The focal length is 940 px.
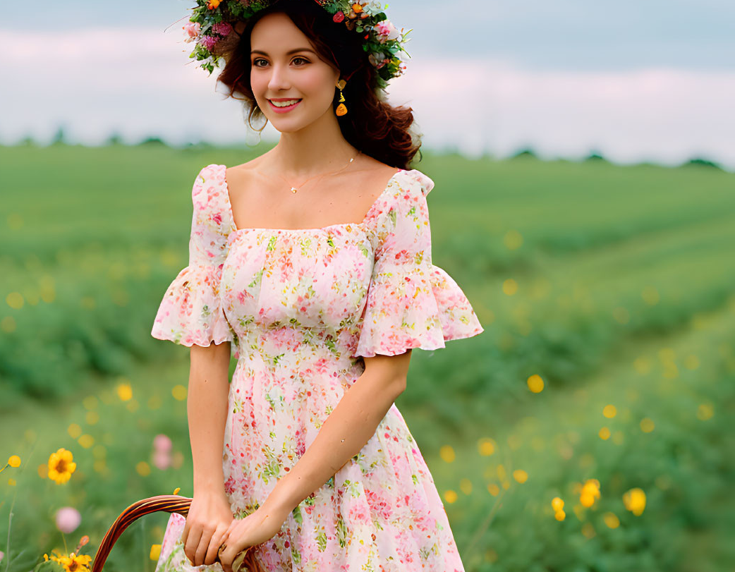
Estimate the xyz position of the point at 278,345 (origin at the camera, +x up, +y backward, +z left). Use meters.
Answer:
(-0.16, -2.52, 0.24)

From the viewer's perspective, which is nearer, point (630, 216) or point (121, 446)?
point (121, 446)

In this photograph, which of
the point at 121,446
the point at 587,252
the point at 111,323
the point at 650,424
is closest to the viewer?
the point at 121,446

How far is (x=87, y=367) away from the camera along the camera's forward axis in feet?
22.0

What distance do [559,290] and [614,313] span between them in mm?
617

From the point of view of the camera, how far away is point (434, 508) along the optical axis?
256cm

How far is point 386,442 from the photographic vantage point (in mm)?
2518

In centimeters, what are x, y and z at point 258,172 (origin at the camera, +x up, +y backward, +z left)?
(32, -267, 31)

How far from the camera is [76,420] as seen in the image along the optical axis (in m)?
5.43

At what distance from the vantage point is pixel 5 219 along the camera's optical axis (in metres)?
11.2

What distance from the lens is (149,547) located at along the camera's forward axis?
11.2 feet

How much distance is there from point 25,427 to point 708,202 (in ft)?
71.8

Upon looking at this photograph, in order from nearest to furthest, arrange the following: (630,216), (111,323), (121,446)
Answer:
(121,446) → (111,323) → (630,216)

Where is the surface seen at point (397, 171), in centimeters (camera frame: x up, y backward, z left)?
(31, -259, -8)

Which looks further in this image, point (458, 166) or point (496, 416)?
point (458, 166)

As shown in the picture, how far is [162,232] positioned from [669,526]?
23.1 ft

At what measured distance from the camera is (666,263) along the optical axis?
14960 millimetres

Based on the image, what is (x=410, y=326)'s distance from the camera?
2437 mm

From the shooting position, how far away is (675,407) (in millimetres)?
6622

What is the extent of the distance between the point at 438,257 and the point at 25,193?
6729 millimetres

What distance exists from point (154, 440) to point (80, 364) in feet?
6.62

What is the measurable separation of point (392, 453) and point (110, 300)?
530 cm

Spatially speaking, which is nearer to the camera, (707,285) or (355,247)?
(355,247)
